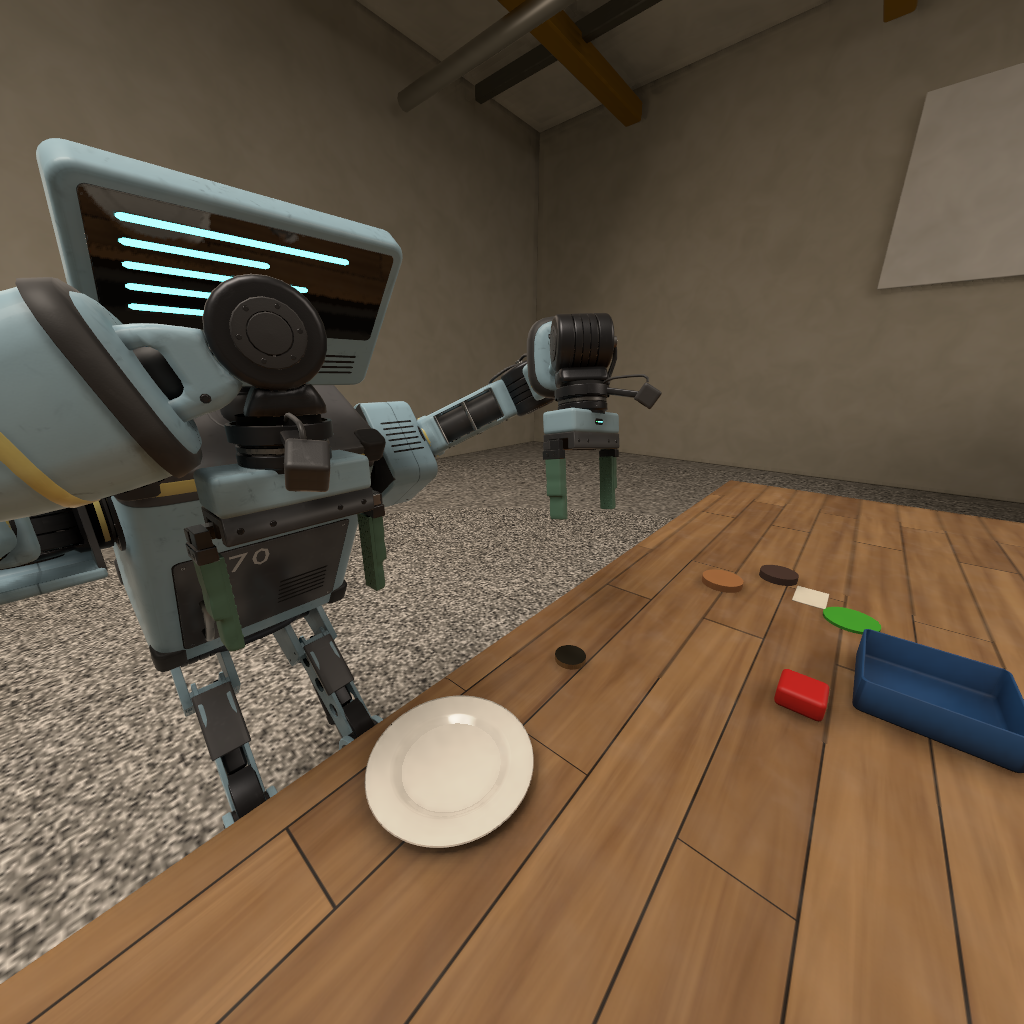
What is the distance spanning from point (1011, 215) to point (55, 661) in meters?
7.789

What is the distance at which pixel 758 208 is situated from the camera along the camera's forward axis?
4.999 metres

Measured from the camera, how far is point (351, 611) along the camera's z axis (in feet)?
7.386

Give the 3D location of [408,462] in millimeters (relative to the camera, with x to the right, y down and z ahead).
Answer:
(-194, -93, 764)

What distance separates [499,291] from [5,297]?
729.9cm

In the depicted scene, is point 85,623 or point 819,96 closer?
point 85,623

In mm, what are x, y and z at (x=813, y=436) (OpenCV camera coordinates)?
(3839, -961, 5183)

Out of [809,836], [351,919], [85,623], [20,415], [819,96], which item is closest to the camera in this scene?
[20,415]

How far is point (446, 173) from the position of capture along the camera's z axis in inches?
214.75

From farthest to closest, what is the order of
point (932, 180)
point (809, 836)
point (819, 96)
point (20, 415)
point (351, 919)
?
point (819, 96)
point (932, 180)
point (809, 836)
point (351, 919)
point (20, 415)

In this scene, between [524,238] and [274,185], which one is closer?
[274,185]

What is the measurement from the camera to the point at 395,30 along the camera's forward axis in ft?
15.108

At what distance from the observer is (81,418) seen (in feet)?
0.679

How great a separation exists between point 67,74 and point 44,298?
515.3 centimetres

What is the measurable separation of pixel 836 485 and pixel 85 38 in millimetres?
7965

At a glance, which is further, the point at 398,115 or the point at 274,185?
the point at 398,115

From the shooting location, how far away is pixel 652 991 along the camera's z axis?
27.0cm

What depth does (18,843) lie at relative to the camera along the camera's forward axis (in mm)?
1132

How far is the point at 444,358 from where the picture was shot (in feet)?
19.875

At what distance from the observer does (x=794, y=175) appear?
185.78 inches

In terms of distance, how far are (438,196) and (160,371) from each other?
21.914 ft

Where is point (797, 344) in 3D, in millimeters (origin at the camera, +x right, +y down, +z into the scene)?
(3555, -2085, 5068)

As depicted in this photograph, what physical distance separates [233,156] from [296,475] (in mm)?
5413
